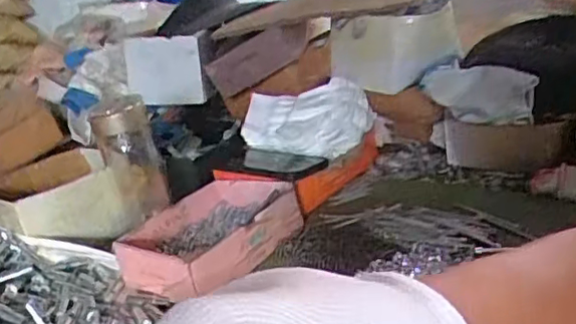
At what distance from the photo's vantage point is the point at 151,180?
748 millimetres

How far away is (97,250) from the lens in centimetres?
72.4

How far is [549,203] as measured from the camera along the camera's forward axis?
64.7 centimetres

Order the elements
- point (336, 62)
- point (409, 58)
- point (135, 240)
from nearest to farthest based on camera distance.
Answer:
point (135, 240)
point (409, 58)
point (336, 62)

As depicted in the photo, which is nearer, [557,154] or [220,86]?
[557,154]

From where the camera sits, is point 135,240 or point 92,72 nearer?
point 135,240

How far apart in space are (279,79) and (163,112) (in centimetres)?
20.2

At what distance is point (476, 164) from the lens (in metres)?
0.749

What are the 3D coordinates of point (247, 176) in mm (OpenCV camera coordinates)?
(-49, 17, 731)

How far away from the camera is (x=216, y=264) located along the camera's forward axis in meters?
0.598

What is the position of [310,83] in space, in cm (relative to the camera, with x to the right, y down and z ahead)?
(3.2, -11.1, 86.5)

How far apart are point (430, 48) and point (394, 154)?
5.68 inches

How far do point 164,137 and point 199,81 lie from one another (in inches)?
3.70

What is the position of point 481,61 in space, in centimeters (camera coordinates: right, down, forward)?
(22.7, -11.8, 71.7)

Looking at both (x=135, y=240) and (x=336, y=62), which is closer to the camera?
(x=135, y=240)

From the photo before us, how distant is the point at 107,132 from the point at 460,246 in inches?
15.73

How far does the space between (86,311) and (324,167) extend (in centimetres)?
30.6

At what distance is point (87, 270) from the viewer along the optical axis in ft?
2.311

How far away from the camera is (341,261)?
62.1cm

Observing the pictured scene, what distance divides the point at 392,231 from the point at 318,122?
18.2cm

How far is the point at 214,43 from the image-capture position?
0.846 metres

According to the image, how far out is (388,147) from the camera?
82.3 cm

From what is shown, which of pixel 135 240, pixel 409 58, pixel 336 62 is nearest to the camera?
pixel 135 240
